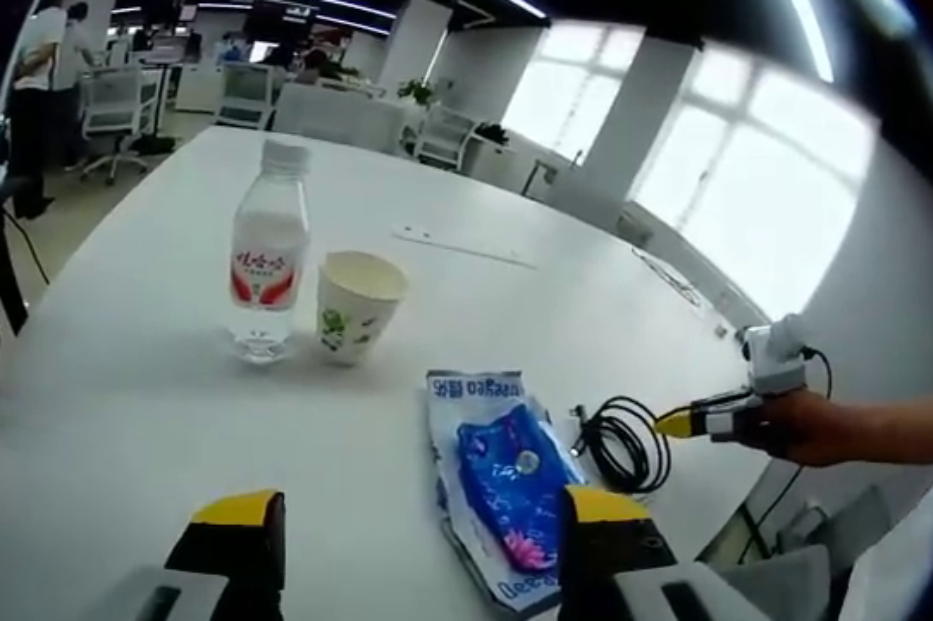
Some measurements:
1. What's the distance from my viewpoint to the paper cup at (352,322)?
~11.0 in.
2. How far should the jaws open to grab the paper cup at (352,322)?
~2.4 in.
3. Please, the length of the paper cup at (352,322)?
~3.6 in.
